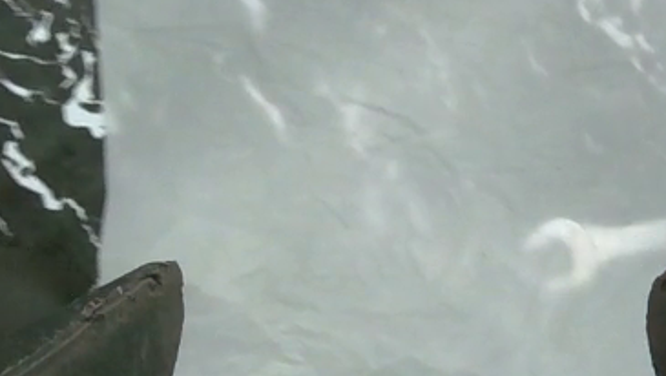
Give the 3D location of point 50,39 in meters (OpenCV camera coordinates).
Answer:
(-0.180, -0.096, 0.529)

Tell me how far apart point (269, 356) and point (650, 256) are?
260 mm

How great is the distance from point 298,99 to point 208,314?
150 millimetres

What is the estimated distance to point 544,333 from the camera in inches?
19.75

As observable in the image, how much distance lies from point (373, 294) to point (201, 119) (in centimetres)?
15.7

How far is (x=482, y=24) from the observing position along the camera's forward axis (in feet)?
1.769

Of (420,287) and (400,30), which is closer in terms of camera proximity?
(420,287)

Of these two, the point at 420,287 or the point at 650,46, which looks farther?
the point at 650,46

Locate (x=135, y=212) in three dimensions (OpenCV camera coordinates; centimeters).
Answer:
(-12.1, 1.5, 50.8)

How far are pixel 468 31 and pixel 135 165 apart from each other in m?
0.237

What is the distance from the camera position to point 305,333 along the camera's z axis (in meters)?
0.484

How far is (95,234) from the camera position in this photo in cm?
51.3

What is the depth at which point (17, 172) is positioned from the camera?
517mm

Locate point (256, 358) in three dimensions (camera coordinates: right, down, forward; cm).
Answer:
(-4.5, 10.3, 48.4)

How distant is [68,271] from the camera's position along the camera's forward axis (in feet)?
1.635

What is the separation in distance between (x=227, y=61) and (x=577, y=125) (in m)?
0.241

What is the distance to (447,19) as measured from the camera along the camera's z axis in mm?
539

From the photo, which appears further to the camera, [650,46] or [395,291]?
[650,46]

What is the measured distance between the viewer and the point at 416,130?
0.526 m

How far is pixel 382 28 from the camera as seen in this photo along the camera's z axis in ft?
1.759

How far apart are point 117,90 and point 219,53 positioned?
0.069m
